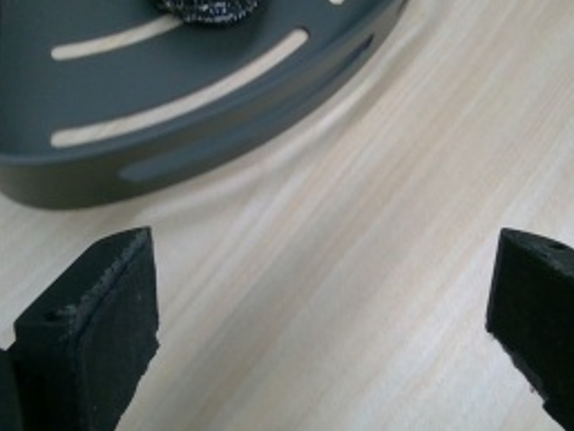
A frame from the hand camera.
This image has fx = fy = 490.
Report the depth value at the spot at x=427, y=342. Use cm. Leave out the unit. 18.0
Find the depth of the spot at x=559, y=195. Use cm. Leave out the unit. 21.0
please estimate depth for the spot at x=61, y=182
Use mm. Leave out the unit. 156
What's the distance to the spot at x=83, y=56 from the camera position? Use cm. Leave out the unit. 20.2
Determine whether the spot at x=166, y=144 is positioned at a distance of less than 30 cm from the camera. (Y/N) Y.
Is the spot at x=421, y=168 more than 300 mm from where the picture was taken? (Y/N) N.
